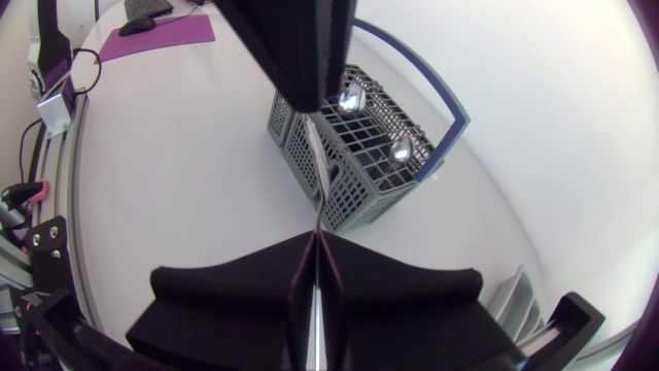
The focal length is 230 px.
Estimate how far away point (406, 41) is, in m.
0.674
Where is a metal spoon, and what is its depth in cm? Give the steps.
Pixel: (353, 94)
Opposite edges: (339, 99), (366, 99)
Apparent span = 366 - 339 = 27 px
Physical span ~ 3.1 cm
Distance from the camera = focal length * physical span / apparent span = 230 * 3.1 / 27 = 26.4 cm
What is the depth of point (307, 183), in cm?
31.4
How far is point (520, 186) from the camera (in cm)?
50.2
